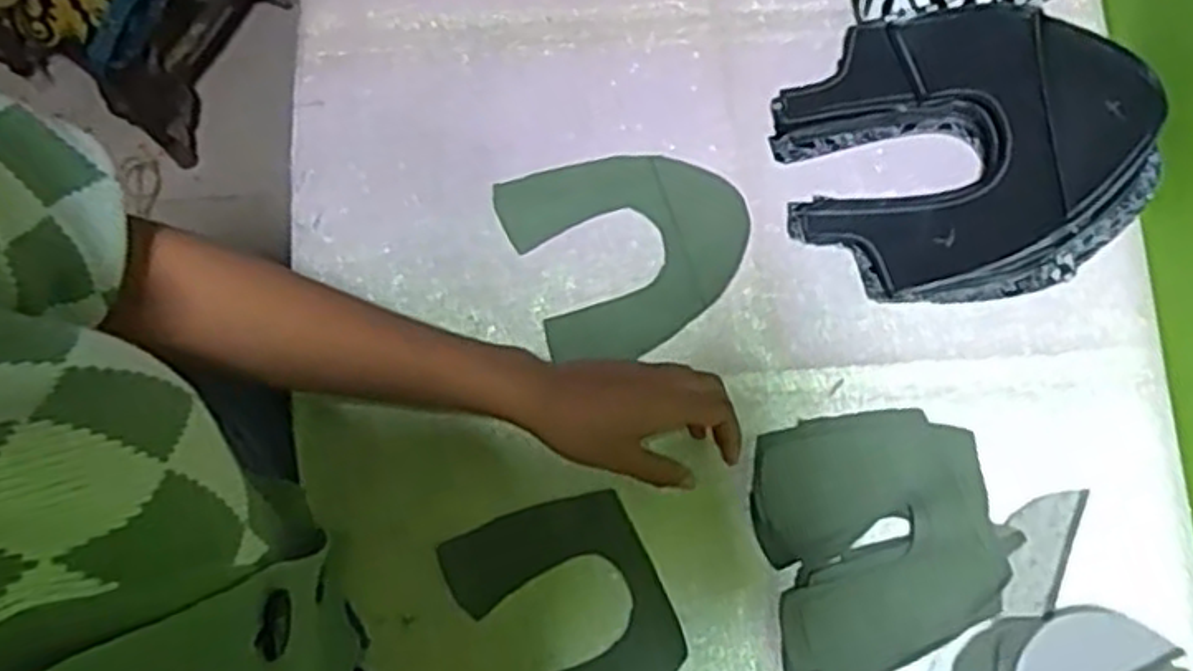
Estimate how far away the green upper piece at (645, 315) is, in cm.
69.2
